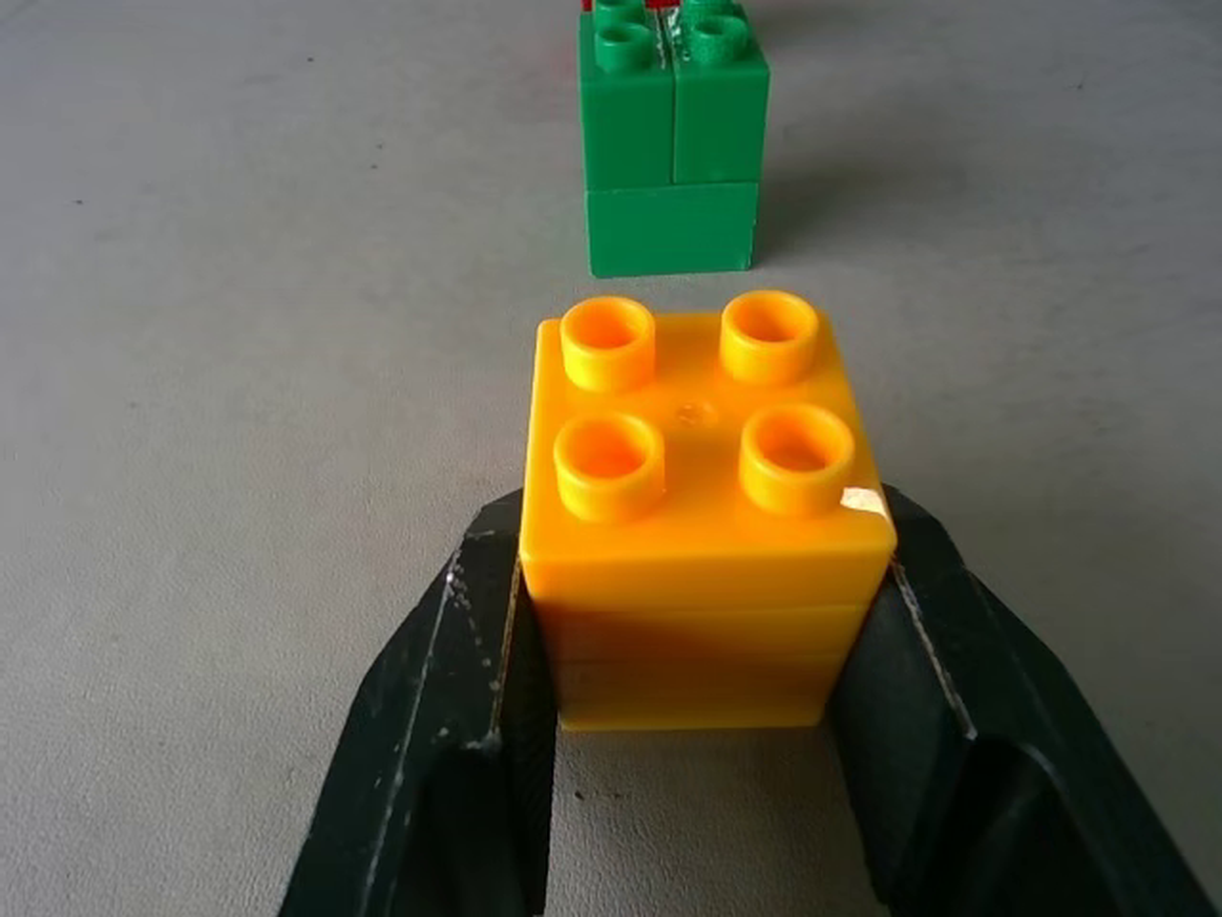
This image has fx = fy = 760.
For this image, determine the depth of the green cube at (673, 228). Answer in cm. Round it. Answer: 14 cm
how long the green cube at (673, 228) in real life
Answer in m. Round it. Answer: 0.03 m
